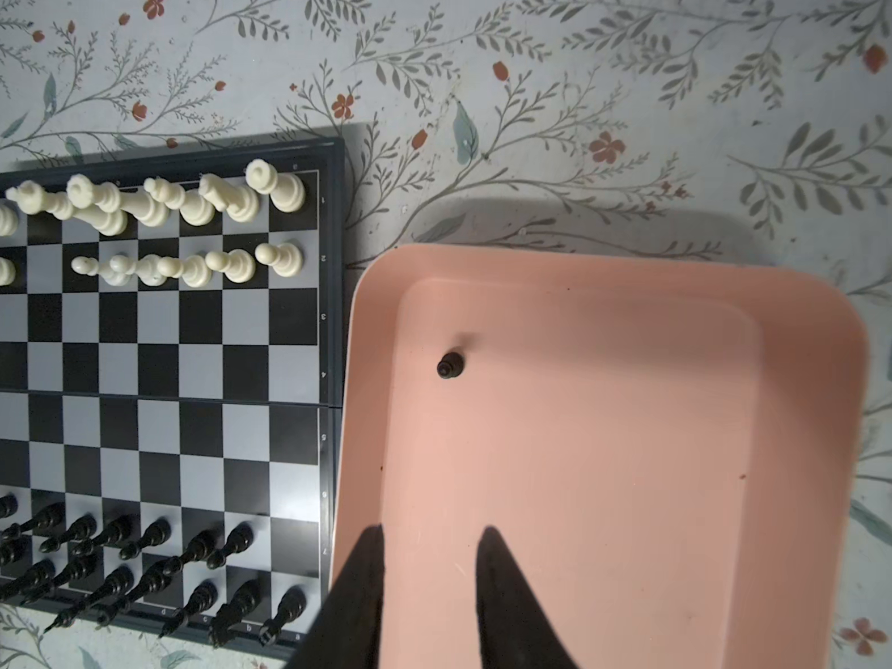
With the board @ 157,400 and the black pawn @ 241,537 compared, the object at the smaller distance from the fingertips is the black pawn.
the on-screen vertical direction for getting the pink tray @ 641,428 to the black pawn is down
The sideways direction that takes the gripper away from the pink tray @ 641,428 is left.
